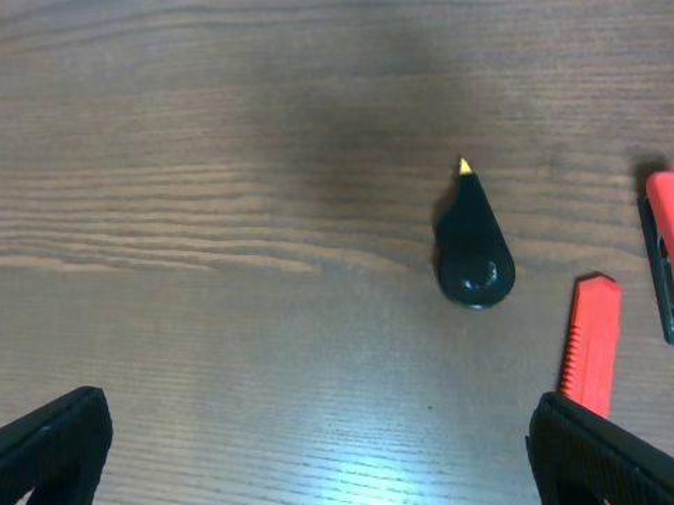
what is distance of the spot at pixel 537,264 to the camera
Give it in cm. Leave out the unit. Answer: 29.8
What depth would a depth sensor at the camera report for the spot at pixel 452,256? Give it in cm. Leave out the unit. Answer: 28.8
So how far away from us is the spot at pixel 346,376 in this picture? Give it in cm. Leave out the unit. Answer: 30.2
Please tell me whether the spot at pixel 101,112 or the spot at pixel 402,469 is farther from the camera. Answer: spot at pixel 101,112
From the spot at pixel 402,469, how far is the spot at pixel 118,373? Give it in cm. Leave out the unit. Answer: 20.9
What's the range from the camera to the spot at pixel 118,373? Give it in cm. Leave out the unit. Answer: 32.4
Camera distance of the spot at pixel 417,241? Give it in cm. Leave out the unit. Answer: 31.0
